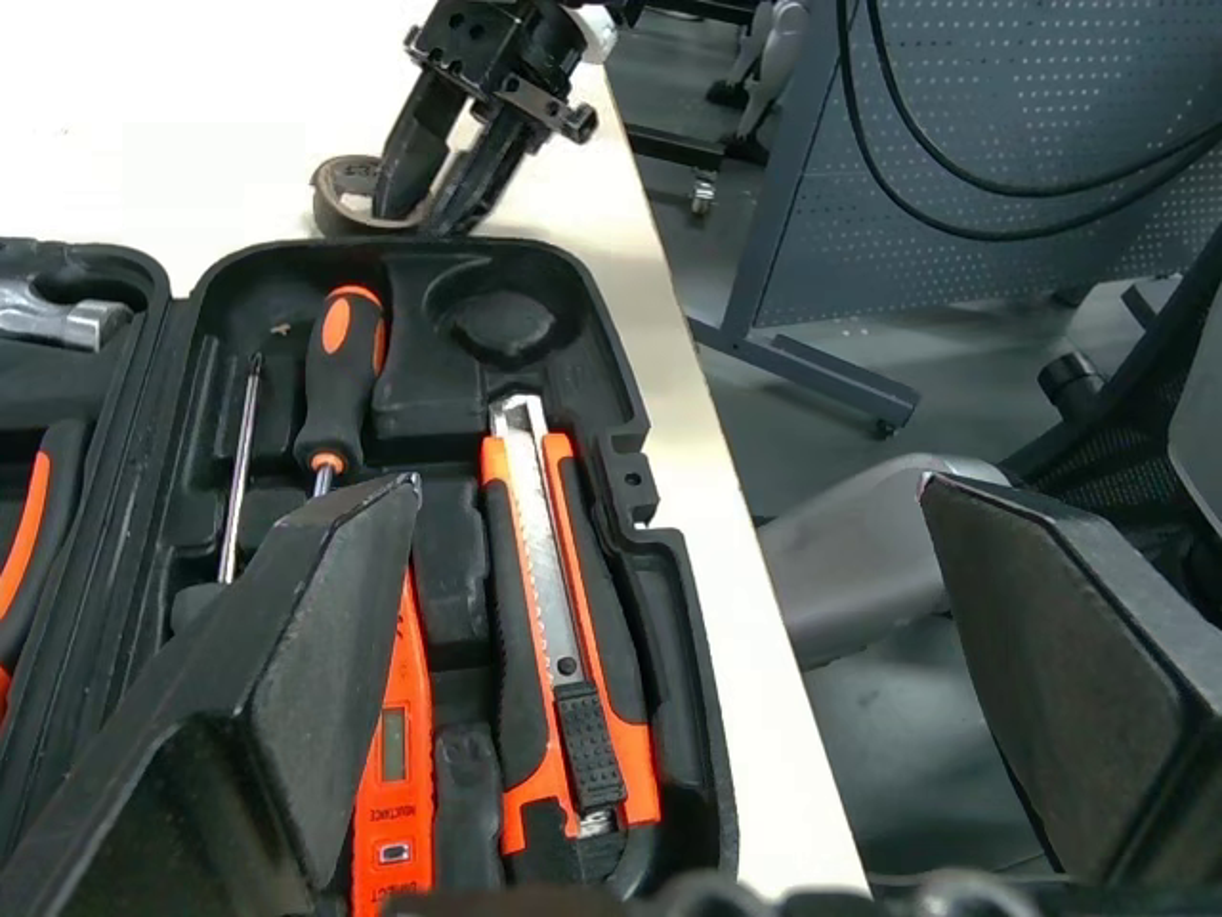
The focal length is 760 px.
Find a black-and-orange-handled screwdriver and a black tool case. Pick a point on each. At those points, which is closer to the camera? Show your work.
Black-and-orange-handled screwdriver: at (346, 354), depth ≈ 24.3 cm
Black tool case: at (493, 319), depth ≈ 27.2 cm
Depths: 24.3 < 27.2
Closer to the camera: black-and-orange-handled screwdriver
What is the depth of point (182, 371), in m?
0.225
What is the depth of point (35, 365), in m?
0.227
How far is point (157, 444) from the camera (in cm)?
20.8
